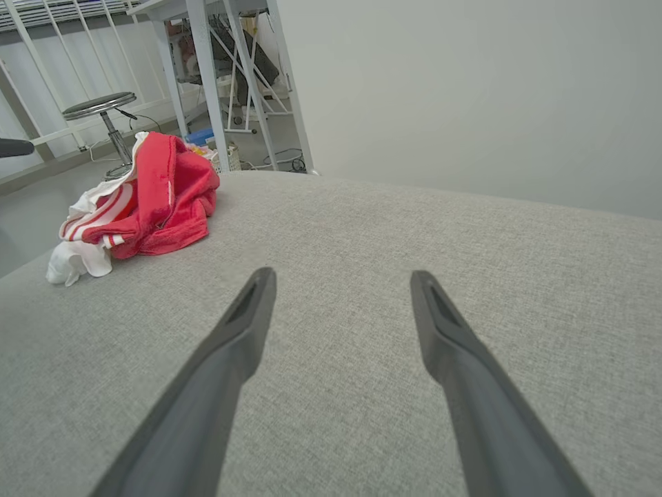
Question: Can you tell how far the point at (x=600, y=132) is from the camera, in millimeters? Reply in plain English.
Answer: In camera coordinates, the point at (x=600, y=132) has a depth of 425mm.

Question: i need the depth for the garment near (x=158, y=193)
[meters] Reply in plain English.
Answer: The depth of the garment near (x=158, y=193) is 0.343m.

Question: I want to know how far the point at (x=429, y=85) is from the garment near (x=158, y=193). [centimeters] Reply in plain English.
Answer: As the crow flies, the point at (x=429, y=85) to the garment near (x=158, y=193) is 43.4cm.

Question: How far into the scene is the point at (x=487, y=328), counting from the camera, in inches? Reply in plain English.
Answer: From where the picture was taken, the point at (x=487, y=328) is about 7.4in away.

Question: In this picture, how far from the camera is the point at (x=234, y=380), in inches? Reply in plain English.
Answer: In this image, the depth of the point at (x=234, y=380) is roughly 3.0in.

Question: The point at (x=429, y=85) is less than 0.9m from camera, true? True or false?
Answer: True

